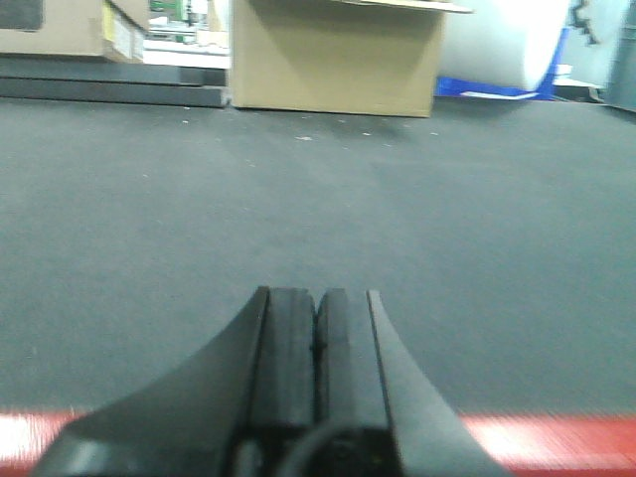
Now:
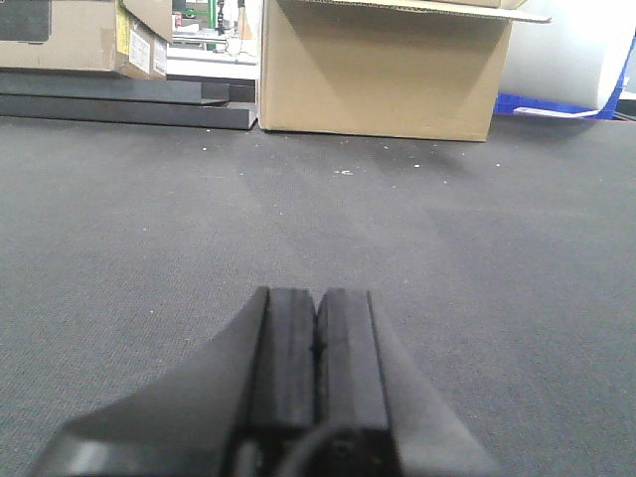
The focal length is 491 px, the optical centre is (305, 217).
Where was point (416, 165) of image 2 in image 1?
[367, 134]
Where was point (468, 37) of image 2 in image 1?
[410, 26]
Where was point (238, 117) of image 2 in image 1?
[212, 96]
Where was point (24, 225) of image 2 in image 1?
[49, 174]
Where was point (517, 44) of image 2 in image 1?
[454, 33]
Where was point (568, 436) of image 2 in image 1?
[447, 282]
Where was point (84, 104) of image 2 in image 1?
[74, 86]
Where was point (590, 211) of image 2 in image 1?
[501, 165]
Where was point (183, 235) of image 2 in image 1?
[177, 181]
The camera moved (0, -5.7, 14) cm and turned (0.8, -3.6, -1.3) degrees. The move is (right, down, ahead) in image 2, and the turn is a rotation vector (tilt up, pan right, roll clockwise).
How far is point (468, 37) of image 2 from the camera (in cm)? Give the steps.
Match in image 1: (410, 26)
Lens distortion: small
Corrected for the turn = (410, 26) rotated by (-0.8, 3.6, 1.3) degrees = (446, 34)
Parallax in x = 446 - 468 = -22 px
Pixels from centre = 446 - 305 = 141 px
Depth = (focal length · move right - pixels from centre · move ahead) / parallax = (491 · 0 - 141 · 14) / (-22) = (0 - 1974) / (-22) = -1974 / (-22) = 89.7 cm
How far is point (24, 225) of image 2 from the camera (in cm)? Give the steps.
Match in image 1: (49, 174)
Lens distortion: small
Corrected for the turn = (49, 174) rotated by (-0.8, 3.6, 1.3) degrees = (88, 177)
Parallax in x = 88 - 24 = 64 px
Pixels from centre = 88 - 305 = -217 px
Depth = (focal length · move right - pixels from centre · move ahead) / parallax = (491 · 0 - (-217) · 14) / 64 = (0 - (-3038)) / 64 = 3038 / 64 = 47.5 cm
